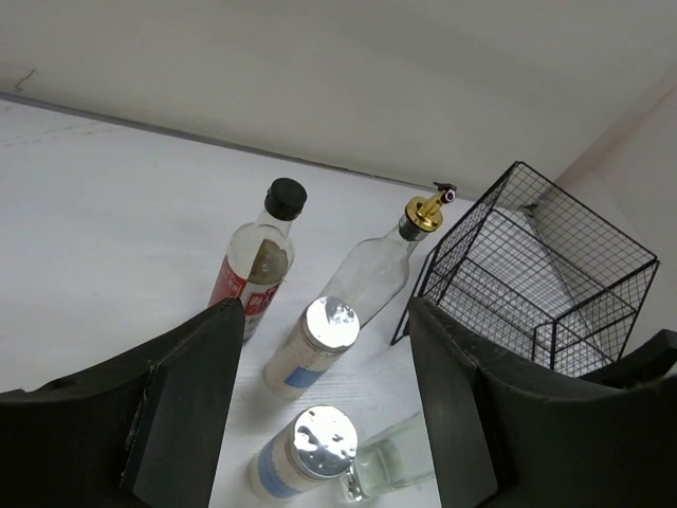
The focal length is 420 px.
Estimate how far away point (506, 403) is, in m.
0.067
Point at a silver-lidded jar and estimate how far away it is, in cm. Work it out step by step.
Pixel: (313, 449)
Edges: (280, 432), (325, 481)
Apparent span = √((325 − 280)² + (481 − 432)²) = 67 px
Actual span ≈ 5.5 cm
Depth = focal length × actual span ÷ apparent span = 420 × 5.5 ÷ 67 = 34.5 cm
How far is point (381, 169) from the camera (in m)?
0.848
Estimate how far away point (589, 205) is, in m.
0.944
